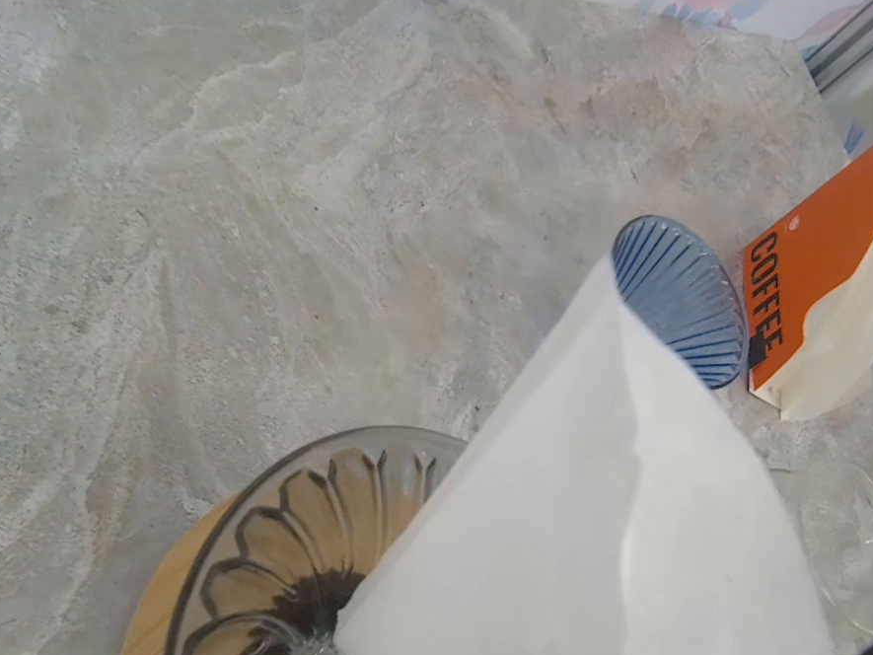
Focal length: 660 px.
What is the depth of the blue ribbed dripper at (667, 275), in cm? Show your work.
Real span ~ 9.7 cm
Opposite edges: (622, 228), (747, 360)
Span in the image = sqrt((747 - 622)**2 + (360 - 228)**2) = 182 px
Depth = focal length * real span / span in the image = 660 * 9.7 / 182 = 35.2 cm
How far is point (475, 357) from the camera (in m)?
0.388
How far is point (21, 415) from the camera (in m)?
0.281
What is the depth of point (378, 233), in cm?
38.7
